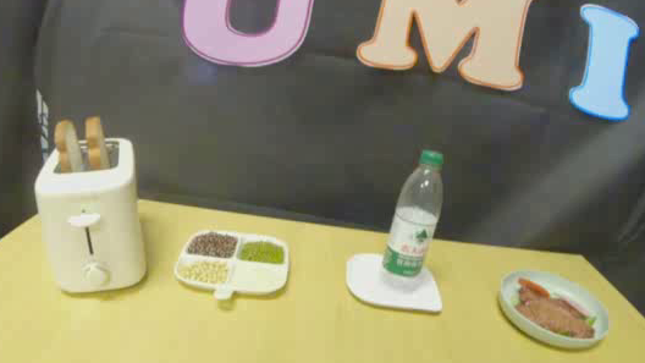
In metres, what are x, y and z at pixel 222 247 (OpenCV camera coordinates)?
(-0.150, 0.110, 0.580)

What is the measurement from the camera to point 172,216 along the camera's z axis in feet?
2.340

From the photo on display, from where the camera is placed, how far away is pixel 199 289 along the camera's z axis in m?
0.501

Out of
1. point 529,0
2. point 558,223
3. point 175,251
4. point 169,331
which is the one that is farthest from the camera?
point 558,223

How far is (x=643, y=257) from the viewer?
813 millimetres

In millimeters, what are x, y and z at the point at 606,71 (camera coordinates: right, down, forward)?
(616, -305, 695)

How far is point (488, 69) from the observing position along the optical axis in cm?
71.9

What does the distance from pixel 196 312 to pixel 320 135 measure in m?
0.458

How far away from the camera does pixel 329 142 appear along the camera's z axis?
0.778 metres

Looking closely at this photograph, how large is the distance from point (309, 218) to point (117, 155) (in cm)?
43.2

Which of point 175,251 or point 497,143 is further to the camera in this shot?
point 497,143

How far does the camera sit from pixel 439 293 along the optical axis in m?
0.544

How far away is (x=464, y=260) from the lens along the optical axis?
2.185 ft

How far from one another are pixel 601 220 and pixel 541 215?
180mm

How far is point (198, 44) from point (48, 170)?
440mm

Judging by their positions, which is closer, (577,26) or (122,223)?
(122,223)

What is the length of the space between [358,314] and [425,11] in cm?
62.7

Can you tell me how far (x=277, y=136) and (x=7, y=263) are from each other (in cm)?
55.6

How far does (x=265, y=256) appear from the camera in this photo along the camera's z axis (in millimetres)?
575

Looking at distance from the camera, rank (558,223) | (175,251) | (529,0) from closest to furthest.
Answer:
(175,251)
(529,0)
(558,223)

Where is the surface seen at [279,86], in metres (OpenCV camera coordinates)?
(-0.084, -0.211, 0.749)

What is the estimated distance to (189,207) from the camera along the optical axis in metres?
0.773

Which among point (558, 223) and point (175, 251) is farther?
point (558, 223)
